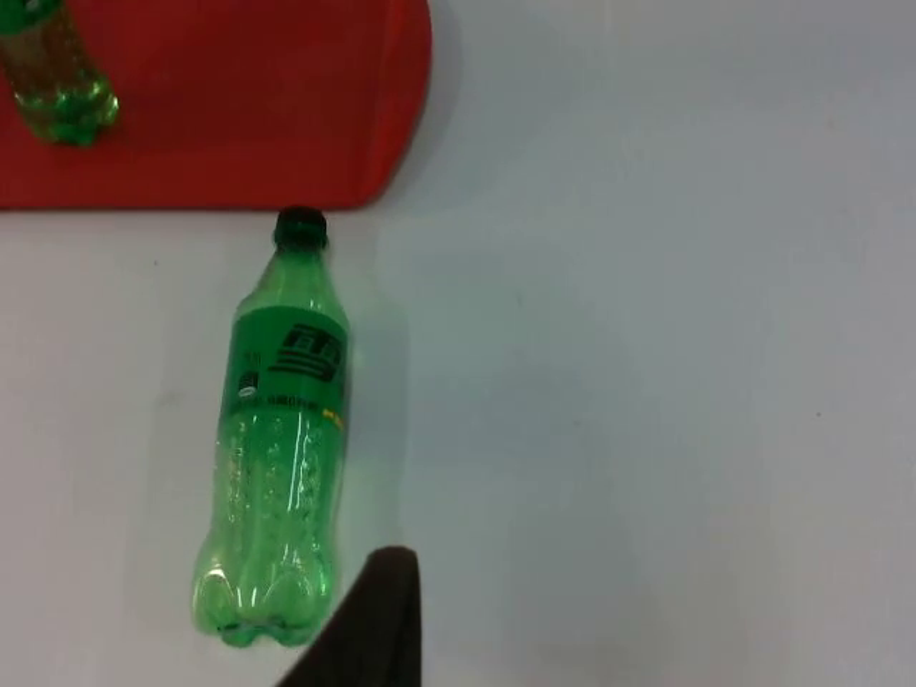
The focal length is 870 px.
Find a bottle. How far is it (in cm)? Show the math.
Position in the image: (265, 561)
Endpoints: (219, 419), (343, 437)
Size in pixels = sqrt((343 - 219)**2 + (437 - 419)**2) = 125 px
Actual size ~ 6.0 cm
Depth = focal length * actual size / size in pixels = 870 * 6.0 / 125 = 41.8 cm
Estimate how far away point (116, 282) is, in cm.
53.4
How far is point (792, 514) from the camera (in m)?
0.437
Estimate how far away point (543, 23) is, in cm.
64.6
